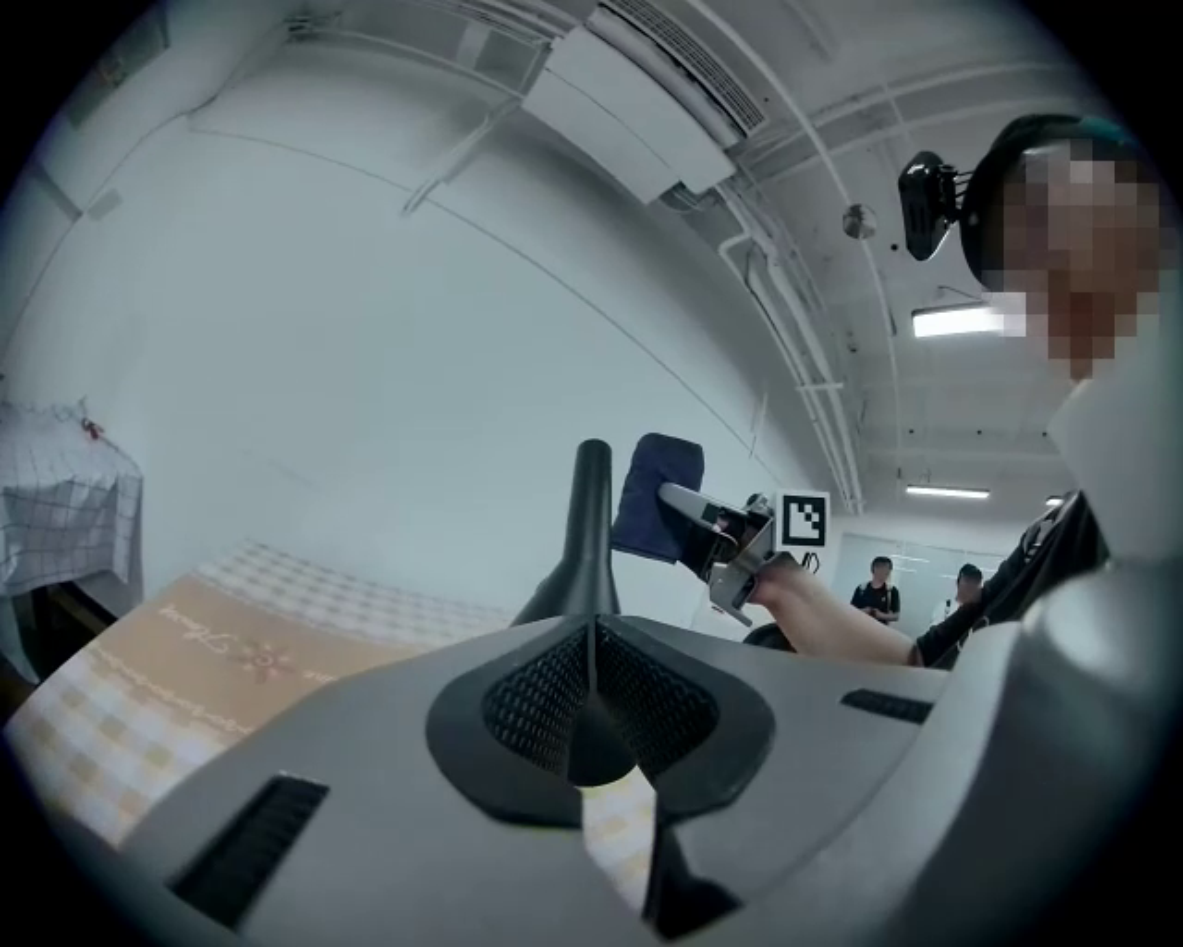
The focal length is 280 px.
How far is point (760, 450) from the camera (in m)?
2.161
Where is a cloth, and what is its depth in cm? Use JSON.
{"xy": [647, 528], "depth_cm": 31.3}
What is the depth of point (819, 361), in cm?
153.1
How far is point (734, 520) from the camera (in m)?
0.281
